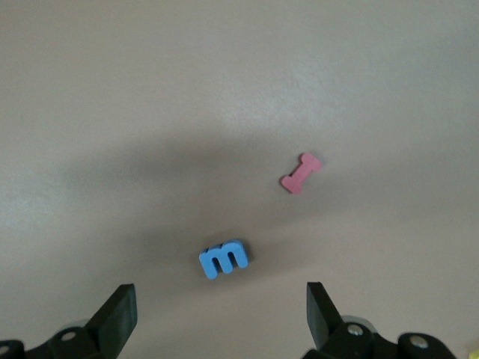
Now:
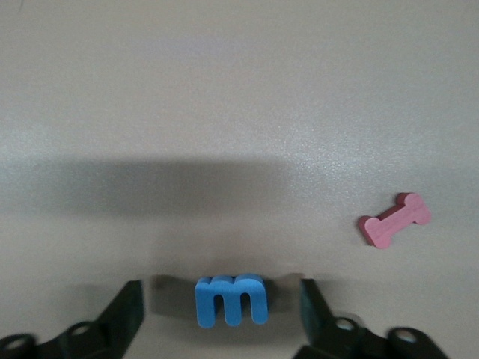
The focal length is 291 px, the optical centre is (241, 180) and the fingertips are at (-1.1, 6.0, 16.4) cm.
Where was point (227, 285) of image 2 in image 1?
[217, 250]
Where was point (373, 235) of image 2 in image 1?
[289, 187]
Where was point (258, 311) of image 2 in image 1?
[241, 260]
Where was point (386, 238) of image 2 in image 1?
[298, 187]
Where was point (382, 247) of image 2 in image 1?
[297, 192]
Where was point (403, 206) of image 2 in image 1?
[301, 163]
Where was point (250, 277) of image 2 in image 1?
[230, 242]
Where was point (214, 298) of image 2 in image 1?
[212, 260]
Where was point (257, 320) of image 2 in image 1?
[241, 265]
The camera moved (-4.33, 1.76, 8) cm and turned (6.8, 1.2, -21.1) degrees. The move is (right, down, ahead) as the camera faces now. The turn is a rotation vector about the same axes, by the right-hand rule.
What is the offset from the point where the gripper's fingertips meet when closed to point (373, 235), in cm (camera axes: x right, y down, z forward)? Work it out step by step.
Same point in image 1: (289, 187)
Lens distortion: small
Corrected for the turn = (289, 187) rotated by (-6.8, -1.2, 21.1) degrees = (271, 237)
Disparity in x = 271 − 373 = -102 px
Pixels from centre = 271 − 241 = 30 px
Depth = (focal length × move right − pixels from centre × move ahead) / disparity = (291 × (-4.33) − 30 × 8) / (-102) = (-1260.03 − 240) / (-102) = -1500.03 / (-102) = 14.7 cm
Right of the camera = (x − centre x) × depth / focal length = (373 − 241) × 14.7 / 291 = 6.7 cm
Down from the camera = (y − centre y) × depth / focal length = (235 − 180) × 14.7 / 291 = 2.8 cm
Offset = (right, down, depth) − fingertips = (6.7, 2.8, 14.7) − (-1.1, 6.0, 16.4) = (7.8, -3.2, -1.7) cm
Is that point where the fingertips would close? no
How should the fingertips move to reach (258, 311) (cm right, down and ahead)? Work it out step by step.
Same point in image 1: (241, 260)
Lens distortion: small
Corrected for the turn = (241, 260) rotated by (-6.8, -1.2, 21.1) degrees = (198, 291)
Disparity in x = 198 − 258 = -60 px
Pixels from centre = 198 − 241 = -43 px
Depth = (focal length × move right − pixels from centre × move ahead) / disparity = (291 × (-4.33) − (-43) × 8) / (-60) = (-1260.03 − (-344)) / (-60) = -916.03 / (-60) = 15.3 cm
Right of the camera = (x − centre x) × depth / focal length = (258 − 241) × 15.3 / 291 = 0.9 cm
Down from the camera = (y − centre y) × depth / focal length = (311 − 180) × 15.3 / 291 = 6.9 cm
Offset = (right, down, depth) − fingertips = (0.9, 6.9, 15.3) − (-1.1, 6.0, 16.4) = (2.0, 0.9, -1.1) cm
Is that point where the fingertips would close? yes
